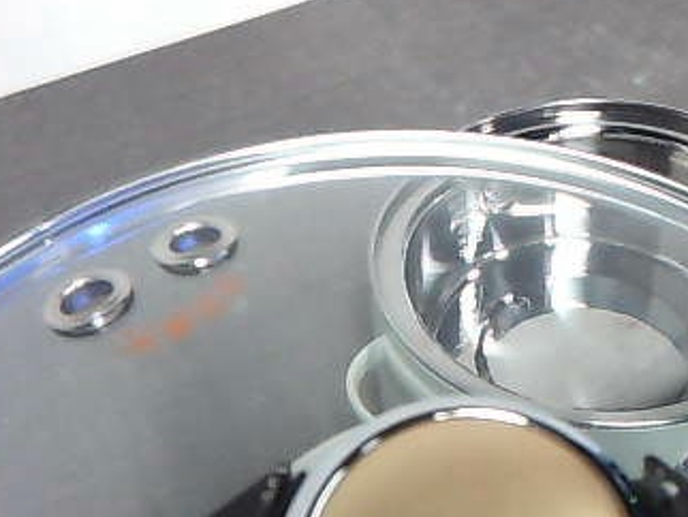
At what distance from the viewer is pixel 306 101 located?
0.842 metres

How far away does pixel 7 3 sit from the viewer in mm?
843

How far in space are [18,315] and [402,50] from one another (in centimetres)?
69.8

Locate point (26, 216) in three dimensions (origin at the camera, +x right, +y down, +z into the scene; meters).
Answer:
(-0.239, -0.031, 0.782)

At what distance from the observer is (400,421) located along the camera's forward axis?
0.115 m

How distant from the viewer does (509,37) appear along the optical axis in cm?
87.0

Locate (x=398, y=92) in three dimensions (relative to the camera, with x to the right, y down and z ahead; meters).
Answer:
(0.047, -0.141, 0.832)

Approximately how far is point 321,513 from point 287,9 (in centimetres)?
88.5

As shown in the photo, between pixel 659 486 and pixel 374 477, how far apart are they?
3.5cm

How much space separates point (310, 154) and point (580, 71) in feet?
2.110

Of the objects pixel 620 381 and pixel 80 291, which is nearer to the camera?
pixel 80 291

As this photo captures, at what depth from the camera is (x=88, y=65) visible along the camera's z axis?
0.908 metres

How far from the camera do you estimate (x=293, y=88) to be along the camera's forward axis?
0.857m

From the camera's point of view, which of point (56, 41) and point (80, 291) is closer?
point (80, 291)

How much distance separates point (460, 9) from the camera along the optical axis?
2.995 feet

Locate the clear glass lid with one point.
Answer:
(92,402)

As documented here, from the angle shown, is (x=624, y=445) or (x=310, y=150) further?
(x=624, y=445)

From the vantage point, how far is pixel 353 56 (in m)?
0.880
